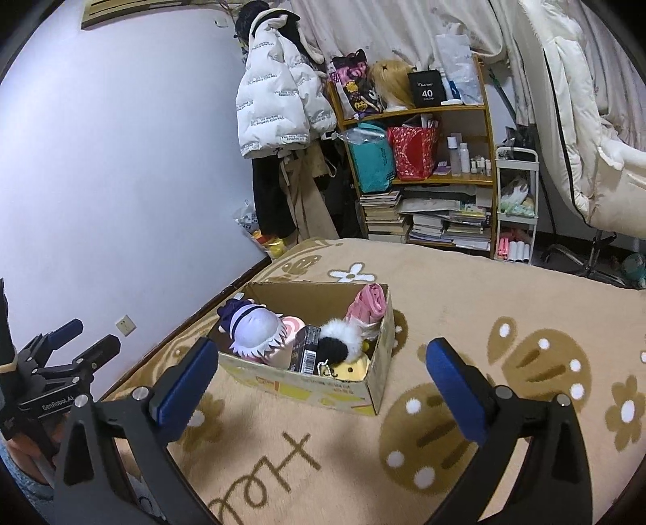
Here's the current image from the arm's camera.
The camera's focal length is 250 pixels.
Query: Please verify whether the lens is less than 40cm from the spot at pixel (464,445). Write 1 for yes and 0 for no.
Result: 1
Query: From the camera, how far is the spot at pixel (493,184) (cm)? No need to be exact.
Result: That's 82cm.
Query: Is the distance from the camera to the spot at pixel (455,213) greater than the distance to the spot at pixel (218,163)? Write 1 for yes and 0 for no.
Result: 0
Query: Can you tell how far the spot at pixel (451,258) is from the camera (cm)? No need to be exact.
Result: Around 51cm.
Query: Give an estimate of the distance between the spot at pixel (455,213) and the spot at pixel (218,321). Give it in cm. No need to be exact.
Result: Somewhere around 108cm.
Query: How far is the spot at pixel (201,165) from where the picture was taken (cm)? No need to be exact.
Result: 114cm.
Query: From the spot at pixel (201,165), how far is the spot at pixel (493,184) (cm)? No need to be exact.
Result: Best guess: 141cm.
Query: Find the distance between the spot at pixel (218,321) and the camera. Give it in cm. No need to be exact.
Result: I'd say 35cm.
